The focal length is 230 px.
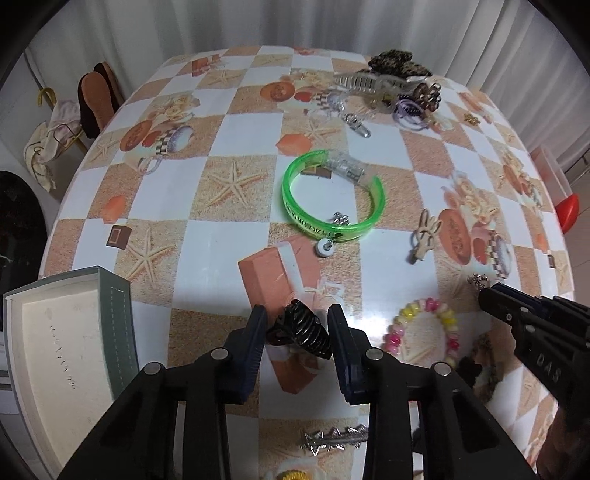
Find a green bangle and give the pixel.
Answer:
(332,198)

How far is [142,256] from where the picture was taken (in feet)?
0.48

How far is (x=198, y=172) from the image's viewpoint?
17.4 cm

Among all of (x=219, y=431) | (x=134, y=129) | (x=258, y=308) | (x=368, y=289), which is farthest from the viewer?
(x=134, y=129)

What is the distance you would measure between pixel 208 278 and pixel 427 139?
268mm

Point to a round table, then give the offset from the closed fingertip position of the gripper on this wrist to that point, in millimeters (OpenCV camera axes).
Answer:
(243, 129), offset (-52, -154, 64)

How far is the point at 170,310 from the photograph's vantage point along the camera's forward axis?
0.13 m

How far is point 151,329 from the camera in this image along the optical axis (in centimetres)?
12.8

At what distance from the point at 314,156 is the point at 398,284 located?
4.59 inches

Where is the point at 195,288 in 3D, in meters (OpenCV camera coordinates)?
(-0.069, 0.025, 0.141)

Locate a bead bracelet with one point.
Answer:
[424,332]

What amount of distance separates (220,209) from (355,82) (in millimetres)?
224

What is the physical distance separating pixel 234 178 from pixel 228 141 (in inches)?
1.95

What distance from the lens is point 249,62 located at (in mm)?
260

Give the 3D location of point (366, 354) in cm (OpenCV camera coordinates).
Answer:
(2.7, 3.9, 7.9)

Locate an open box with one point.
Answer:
(70,347)

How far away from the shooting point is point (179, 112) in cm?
20.6

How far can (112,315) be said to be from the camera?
0.10 m

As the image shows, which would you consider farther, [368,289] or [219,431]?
[368,289]

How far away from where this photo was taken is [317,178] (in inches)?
6.95

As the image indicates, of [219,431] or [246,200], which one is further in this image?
[246,200]
